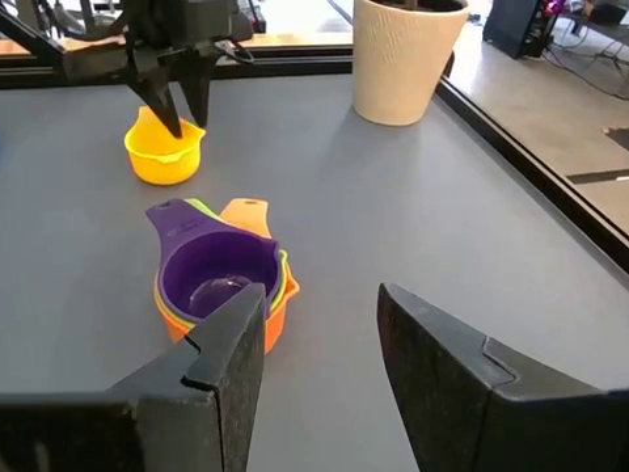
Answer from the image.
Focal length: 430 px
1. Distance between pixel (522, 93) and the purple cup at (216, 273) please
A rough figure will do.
387 cm
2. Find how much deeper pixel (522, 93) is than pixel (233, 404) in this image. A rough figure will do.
349 cm
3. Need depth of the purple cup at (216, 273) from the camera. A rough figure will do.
31 cm
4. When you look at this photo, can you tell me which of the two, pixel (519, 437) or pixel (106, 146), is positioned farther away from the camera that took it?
Pixel (106, 146)
